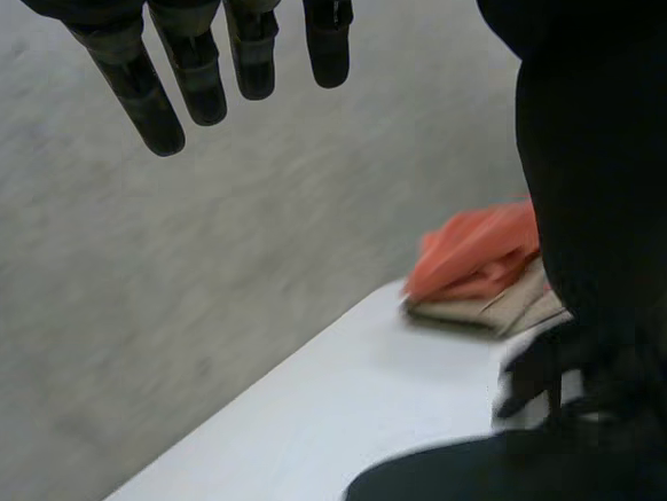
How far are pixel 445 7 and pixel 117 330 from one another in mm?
1244

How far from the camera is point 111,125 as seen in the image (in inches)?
25.64

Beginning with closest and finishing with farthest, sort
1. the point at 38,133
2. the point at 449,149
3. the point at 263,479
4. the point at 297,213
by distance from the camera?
the point at 263,479, the point at 38,133, the point at 297,213, the point at 449,149

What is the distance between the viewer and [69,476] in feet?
1.833

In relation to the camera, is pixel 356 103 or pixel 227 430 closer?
pixel 227 430

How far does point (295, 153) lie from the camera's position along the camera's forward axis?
34.28 inches

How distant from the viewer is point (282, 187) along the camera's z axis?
2.752ft

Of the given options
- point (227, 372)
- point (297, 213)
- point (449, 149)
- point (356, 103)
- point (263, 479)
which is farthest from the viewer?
point (449, 149)

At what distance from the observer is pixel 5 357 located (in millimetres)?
534

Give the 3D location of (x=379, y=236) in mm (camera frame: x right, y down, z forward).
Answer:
(103, -30, 1001)

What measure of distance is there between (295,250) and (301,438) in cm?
39.3

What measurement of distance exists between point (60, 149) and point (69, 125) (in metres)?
0.037

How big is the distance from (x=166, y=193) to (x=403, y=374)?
0.440m

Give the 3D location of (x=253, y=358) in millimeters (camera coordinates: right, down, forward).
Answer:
(-133, 180, 751)

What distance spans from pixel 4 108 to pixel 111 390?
385 millimetres

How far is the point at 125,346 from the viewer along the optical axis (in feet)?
2.046

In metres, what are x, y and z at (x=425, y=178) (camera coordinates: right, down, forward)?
(0.235, -0.184, 1.143)

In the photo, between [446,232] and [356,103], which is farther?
[356,103]

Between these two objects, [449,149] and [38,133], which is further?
[449,149]

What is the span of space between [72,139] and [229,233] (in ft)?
0.850

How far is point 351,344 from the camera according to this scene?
0.725 metres

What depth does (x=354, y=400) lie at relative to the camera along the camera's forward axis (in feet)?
1.789

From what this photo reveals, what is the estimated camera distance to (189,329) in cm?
68.7
